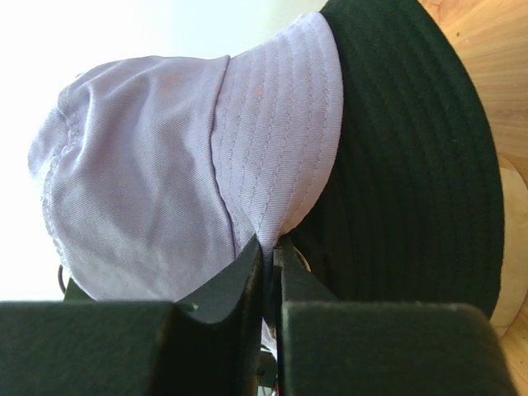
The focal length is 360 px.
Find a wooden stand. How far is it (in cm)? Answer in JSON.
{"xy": [518, 239], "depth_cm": 19.3}
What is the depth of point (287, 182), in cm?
13.2
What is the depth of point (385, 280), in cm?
14.7
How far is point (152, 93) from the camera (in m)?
0.157
